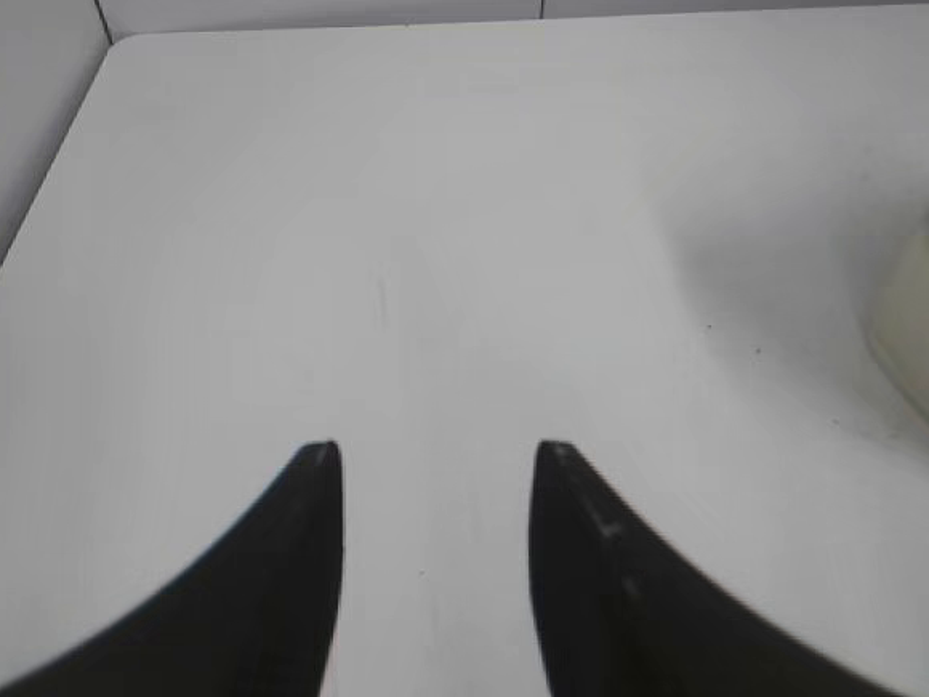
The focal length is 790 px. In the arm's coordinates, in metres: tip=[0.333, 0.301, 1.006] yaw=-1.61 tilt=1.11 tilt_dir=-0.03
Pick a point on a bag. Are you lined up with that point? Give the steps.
Bag: pixel (905, 321)
Going straight down, the gripper lands: below the image
Error right in the image ≈ 0.237 m
Error up in the image ≈ 0.201 m
Image right, in the arm's axes = (cos(yaw), sin(yaw)) = (cos(-1.61), sin(-1.61)) = (-0.039, -0.999)
Image up, in the arm's axes = (-sin(yaw), cos(yaw)) = (0.999, -0.039)
Move = error right × image right + error up × image up = 0.237 × (-0.039, -0.999) + 0.201 × (0.999, -0.039) = (0.192, -0.245) m
Target = tip + move = (0.333, 0.301) + (0.192, -0.245) = (0.525, 0.056) m
Length of the move = √(0.192² + (-0.245)²) = 0.311 m
Lined up (within 0.02 m)? 0.311 ≥ 0.02, so no
